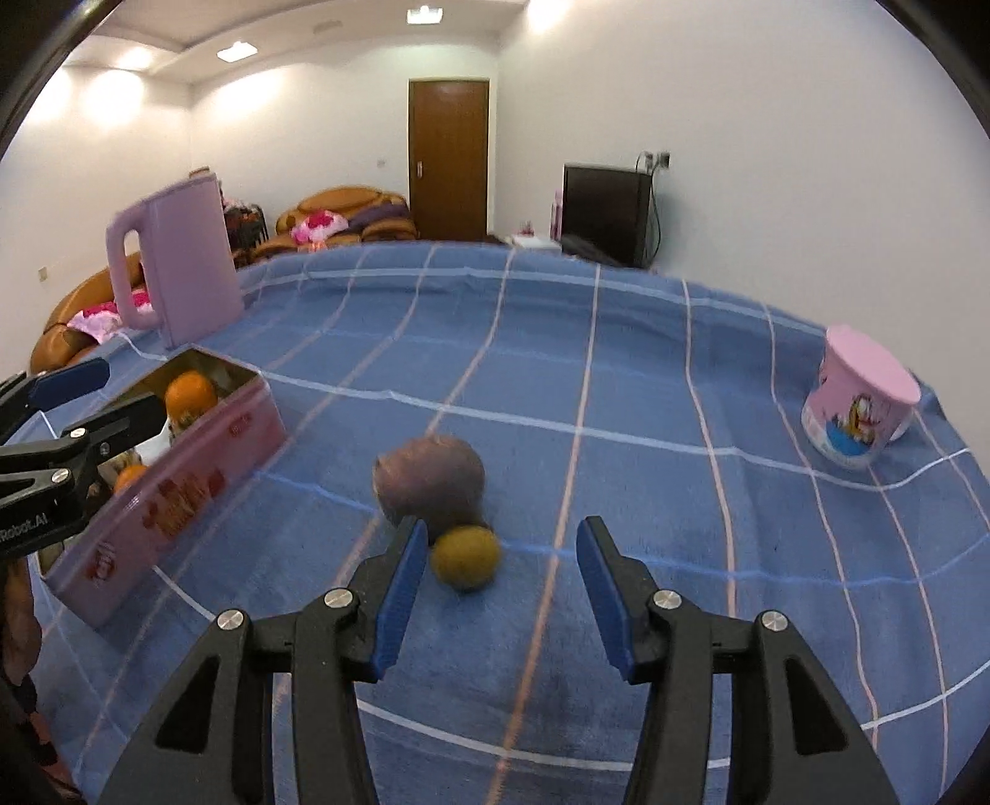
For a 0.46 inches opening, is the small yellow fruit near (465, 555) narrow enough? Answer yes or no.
no
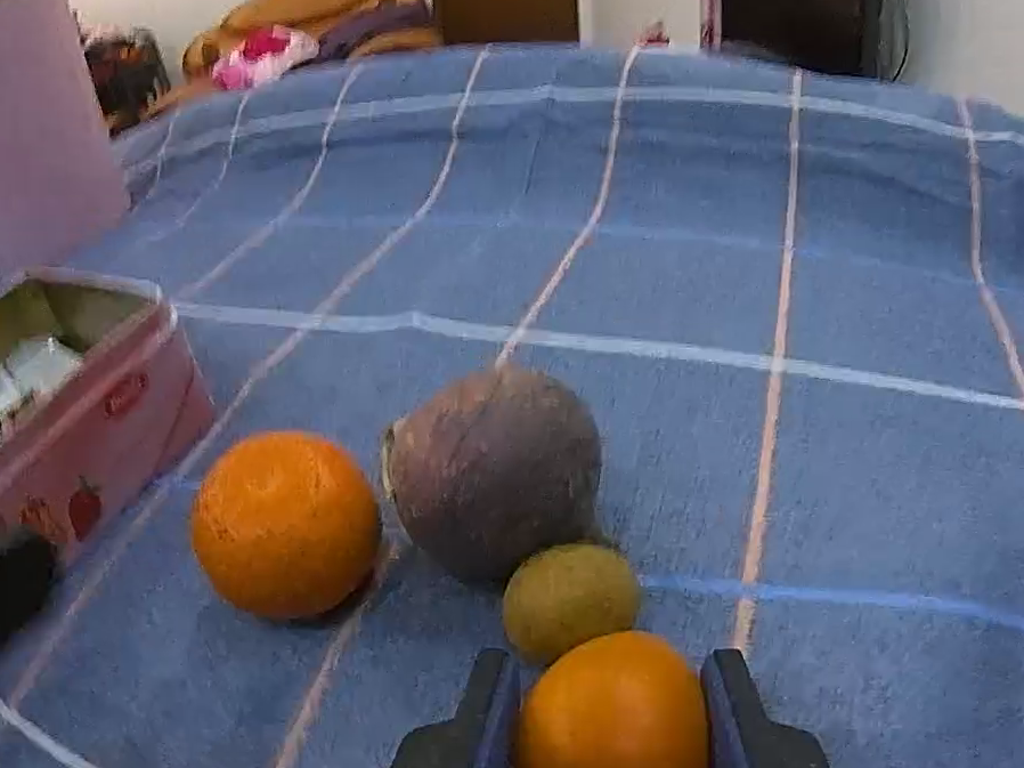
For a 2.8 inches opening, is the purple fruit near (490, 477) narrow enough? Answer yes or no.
yes
